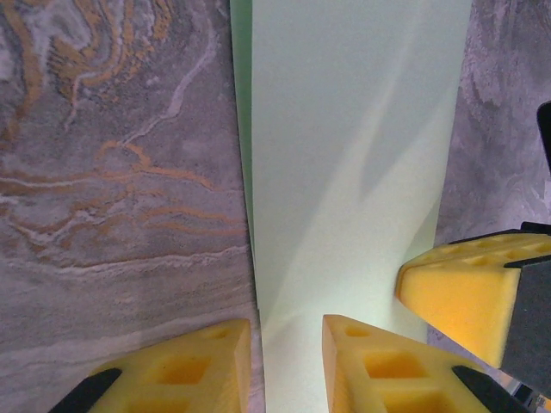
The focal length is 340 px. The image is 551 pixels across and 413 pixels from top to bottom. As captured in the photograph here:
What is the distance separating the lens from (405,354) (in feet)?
0.226

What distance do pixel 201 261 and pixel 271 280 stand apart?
24 millimetres

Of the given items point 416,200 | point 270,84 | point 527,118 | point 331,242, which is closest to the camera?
point 270,84

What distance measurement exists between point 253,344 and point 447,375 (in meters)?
0.053

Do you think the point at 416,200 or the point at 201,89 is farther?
the point at 416,200

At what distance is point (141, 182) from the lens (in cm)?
6.8

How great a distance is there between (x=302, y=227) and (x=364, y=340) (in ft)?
0.119

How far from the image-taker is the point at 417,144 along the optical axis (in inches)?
5.06

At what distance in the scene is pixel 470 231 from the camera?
18.1 centimetres

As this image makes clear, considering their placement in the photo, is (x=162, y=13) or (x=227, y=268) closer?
(x=162, y=13)

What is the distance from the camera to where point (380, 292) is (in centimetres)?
13.4

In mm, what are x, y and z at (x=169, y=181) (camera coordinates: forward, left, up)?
(71, 23, 5)

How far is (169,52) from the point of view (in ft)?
0.216

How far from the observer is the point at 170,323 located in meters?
0.078

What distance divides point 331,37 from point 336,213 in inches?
1.99

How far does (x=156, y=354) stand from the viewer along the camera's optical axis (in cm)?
6.9

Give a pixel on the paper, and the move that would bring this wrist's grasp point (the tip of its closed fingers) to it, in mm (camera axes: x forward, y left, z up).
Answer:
[353, 155], offset (13, -22, 51)

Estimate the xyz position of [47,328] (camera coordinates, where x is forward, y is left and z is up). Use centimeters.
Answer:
(6.2, 4.3, -2.3)
